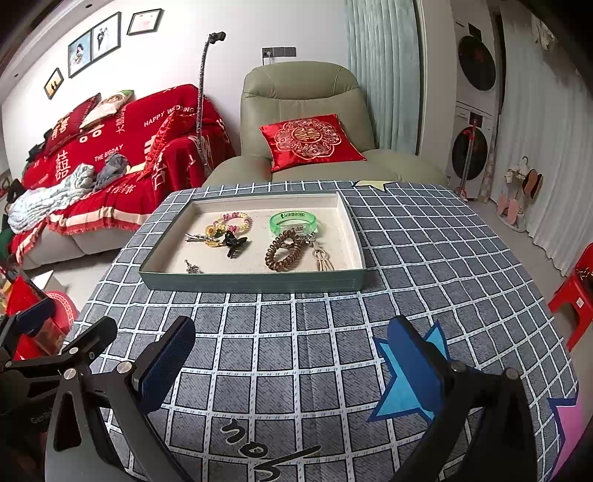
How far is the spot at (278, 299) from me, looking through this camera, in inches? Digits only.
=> 10.4
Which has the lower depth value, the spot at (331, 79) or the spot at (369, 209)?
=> spot at (369, 209)
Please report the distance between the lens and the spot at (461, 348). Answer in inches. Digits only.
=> 7.2
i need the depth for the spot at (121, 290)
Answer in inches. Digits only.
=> 11.1
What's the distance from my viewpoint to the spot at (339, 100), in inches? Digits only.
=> 43.8
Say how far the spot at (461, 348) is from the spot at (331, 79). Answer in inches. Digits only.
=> 57.2
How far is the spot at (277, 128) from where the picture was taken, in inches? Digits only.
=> 40.3
